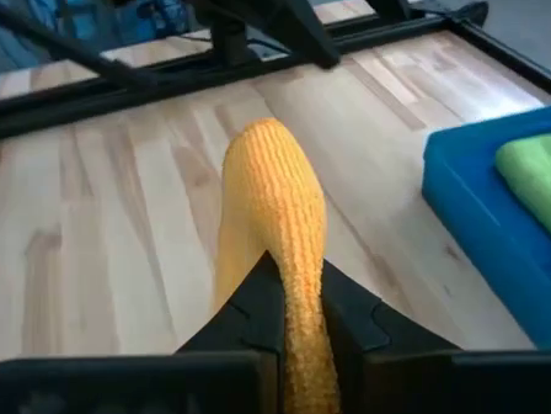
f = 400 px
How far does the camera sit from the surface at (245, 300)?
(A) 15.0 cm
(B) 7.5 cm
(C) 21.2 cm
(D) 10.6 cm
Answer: B
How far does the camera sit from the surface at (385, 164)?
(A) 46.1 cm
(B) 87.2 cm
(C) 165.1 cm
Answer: A
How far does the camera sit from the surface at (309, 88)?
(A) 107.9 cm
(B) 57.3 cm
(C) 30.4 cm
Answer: B
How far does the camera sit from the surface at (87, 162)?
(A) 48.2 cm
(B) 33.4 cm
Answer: A
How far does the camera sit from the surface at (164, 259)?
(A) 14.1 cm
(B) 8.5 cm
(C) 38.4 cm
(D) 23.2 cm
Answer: C
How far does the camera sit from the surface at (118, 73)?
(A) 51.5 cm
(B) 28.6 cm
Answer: A
